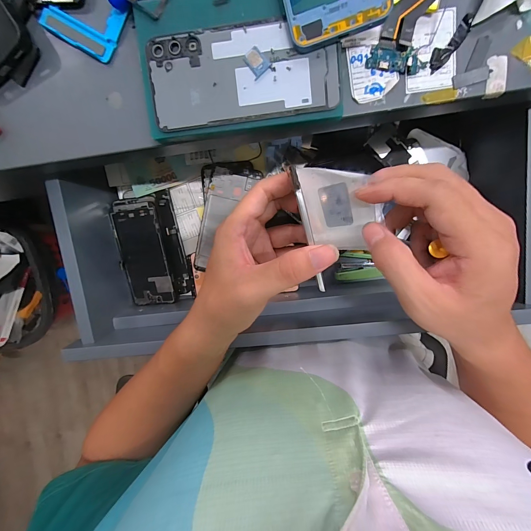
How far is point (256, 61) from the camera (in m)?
0.217
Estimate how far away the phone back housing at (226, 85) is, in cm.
22.3
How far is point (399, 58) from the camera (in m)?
0.225
